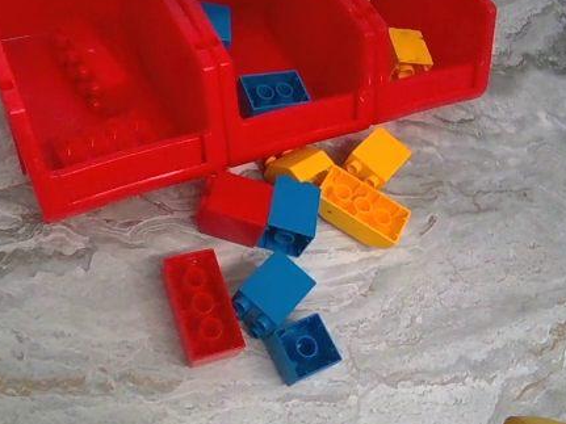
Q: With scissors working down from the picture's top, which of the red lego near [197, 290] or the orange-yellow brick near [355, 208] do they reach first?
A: the orange-yellow brick
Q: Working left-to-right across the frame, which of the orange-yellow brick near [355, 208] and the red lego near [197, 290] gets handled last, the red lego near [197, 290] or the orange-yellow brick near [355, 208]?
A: the orange-yellow brick
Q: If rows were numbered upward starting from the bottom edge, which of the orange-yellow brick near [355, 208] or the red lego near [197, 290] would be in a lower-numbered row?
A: the red lego
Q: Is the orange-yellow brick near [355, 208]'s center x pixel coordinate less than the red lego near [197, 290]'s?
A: no
